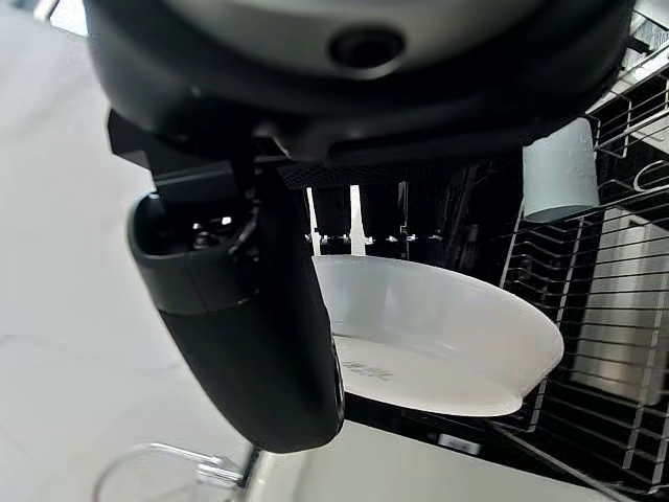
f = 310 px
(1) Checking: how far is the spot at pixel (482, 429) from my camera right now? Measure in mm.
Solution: 434 millimetres
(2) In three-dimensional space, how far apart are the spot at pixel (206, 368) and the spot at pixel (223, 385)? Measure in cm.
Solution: 0.6 centimetres
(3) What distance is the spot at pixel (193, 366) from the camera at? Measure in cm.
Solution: 6.9 centimetres
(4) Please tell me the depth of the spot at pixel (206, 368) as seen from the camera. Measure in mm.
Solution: 67 millimetres
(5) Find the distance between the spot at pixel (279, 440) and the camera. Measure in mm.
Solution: 83 millimetres
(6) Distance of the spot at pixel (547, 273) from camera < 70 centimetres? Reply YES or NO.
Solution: YES
